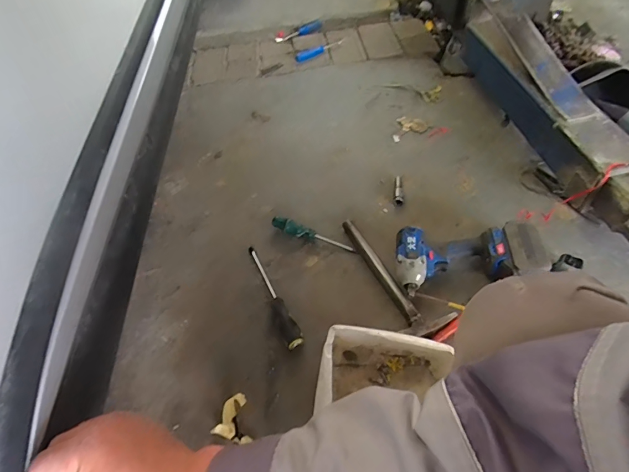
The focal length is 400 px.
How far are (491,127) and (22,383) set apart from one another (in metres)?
0.99

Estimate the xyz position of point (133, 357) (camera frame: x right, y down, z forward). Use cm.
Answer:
(-32.3, 21.6, 71.8)

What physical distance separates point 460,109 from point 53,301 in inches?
37.82

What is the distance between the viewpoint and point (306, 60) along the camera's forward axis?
50.37 inches

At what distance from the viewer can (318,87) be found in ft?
3.87

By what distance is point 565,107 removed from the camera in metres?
0.78

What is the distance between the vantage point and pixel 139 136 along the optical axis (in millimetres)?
511

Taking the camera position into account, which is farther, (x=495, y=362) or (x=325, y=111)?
(x=325, y=111)

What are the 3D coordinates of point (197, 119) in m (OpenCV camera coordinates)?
(-0.330, -0.330, 1.138)

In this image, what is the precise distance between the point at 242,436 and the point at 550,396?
54.0cm

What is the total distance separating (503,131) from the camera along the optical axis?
942mm

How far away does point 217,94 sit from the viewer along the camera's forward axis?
3.986 feet

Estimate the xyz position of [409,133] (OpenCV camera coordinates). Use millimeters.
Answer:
(239, -257, 1012)

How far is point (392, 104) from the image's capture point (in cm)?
109.7

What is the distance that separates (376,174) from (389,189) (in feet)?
0.21

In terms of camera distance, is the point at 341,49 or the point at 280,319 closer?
the point at 280,319

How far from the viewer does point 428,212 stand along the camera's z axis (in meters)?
0.86

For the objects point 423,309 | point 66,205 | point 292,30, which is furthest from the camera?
point 292,30

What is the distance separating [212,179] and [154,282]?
298mm

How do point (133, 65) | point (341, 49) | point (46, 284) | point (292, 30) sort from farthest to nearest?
1. point (292, 30)
2. point (341, 49)
3. point (133, 65)
4. point (46, 284)

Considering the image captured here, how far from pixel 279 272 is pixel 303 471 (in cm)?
54.6

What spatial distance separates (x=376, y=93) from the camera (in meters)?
1.14
